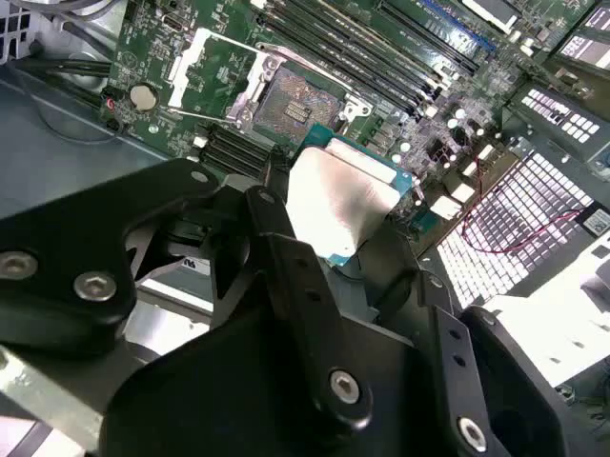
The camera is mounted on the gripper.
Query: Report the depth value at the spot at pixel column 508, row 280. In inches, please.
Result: 9.9
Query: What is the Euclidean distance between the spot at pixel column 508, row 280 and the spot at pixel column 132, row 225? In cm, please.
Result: 24.8
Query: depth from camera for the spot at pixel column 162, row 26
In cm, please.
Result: 27.5
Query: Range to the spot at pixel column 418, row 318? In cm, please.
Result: 10.0
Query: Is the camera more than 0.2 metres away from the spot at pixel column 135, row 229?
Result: No.
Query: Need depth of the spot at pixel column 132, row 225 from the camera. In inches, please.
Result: 3.0
